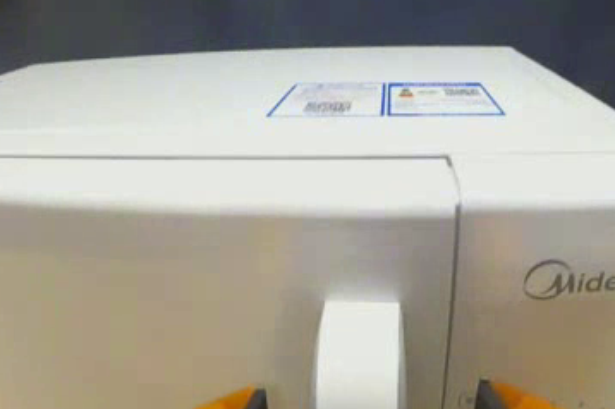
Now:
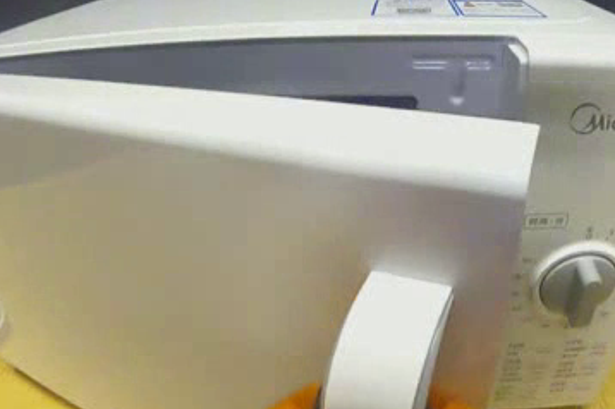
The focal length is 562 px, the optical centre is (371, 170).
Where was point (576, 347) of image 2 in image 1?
out of view
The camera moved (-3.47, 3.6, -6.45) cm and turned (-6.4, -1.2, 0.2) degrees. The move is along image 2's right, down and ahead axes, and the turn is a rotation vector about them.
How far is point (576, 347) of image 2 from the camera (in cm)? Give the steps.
Same point in image 1: out of view, so can't triangulate
Depth by eye ≈ 25.2 cm
